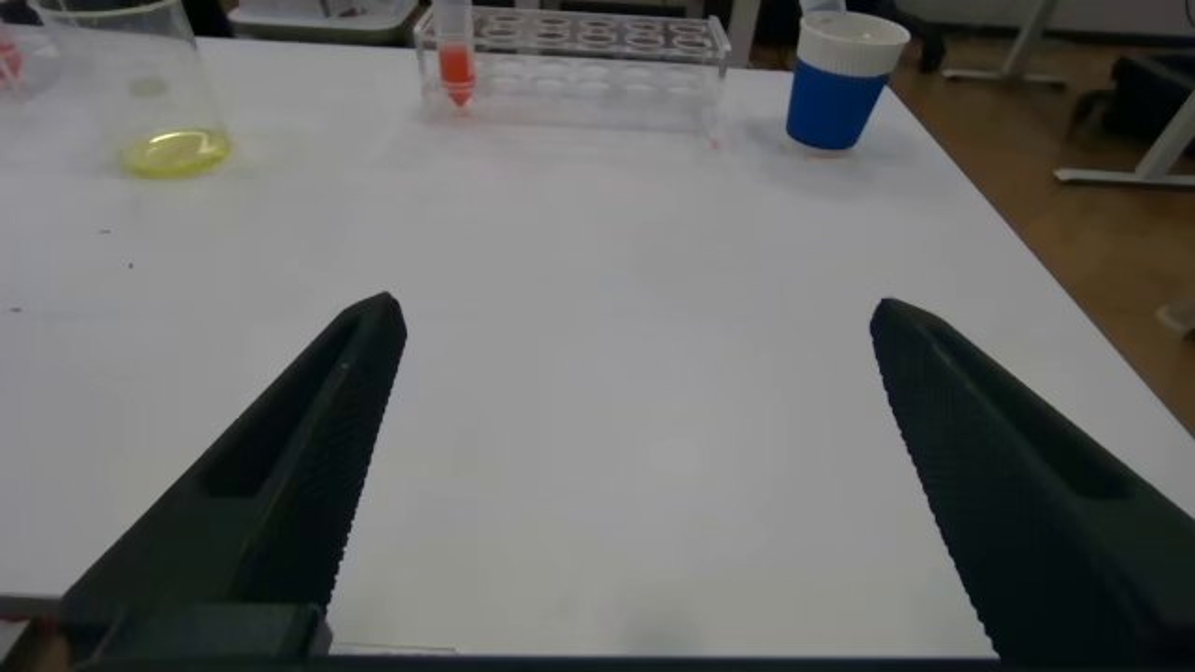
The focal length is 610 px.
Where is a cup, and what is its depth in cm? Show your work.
Location: (852, 43)
Edges: (793, 74), (882, 87)
Span in pixels = √((882 − 793)² + (87 − 74)²) = 90 px
Real span ≈ 6.5 cm
Distance = focal length × real span / span in pixels = 610 × 6.5 / 90 = 44.1 cm
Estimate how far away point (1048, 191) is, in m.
1.980
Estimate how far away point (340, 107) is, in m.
0.514
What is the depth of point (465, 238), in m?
0.387
